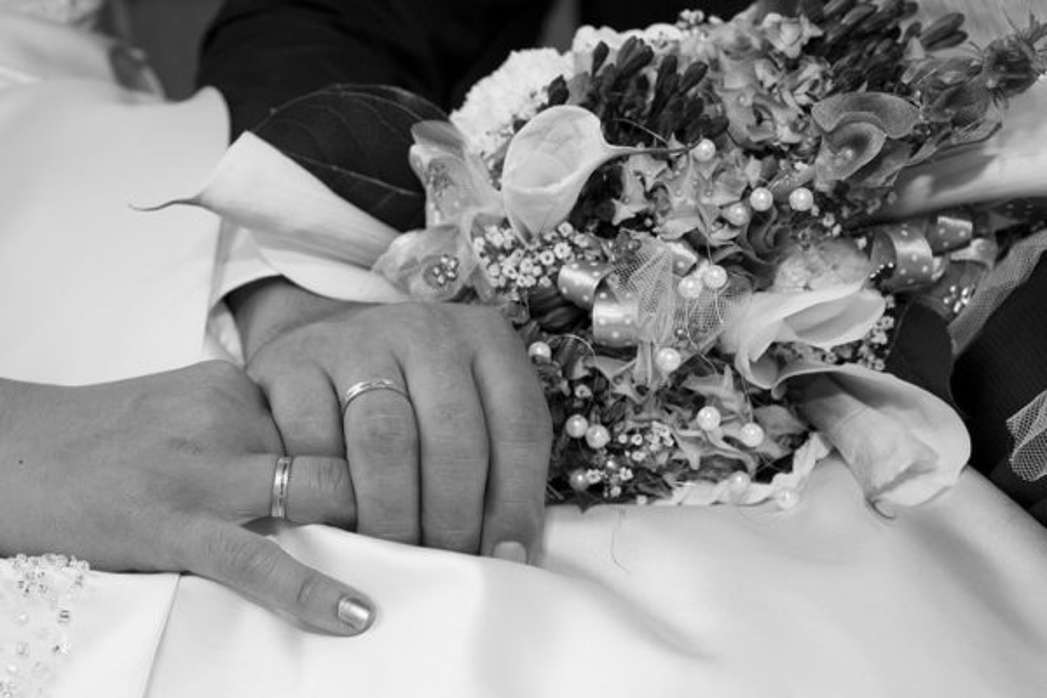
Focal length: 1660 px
> The green leaf at (358, 145) further away than the silver ring at (281, 487)? True or false?
True.
> Which has the larger distance to the camera, pixel (42, 138) or pixel (833, 212)?
pixel (42, 138)
> Tell me the distance from the camera to the calla lily at (288, 206). (in m)
0.596
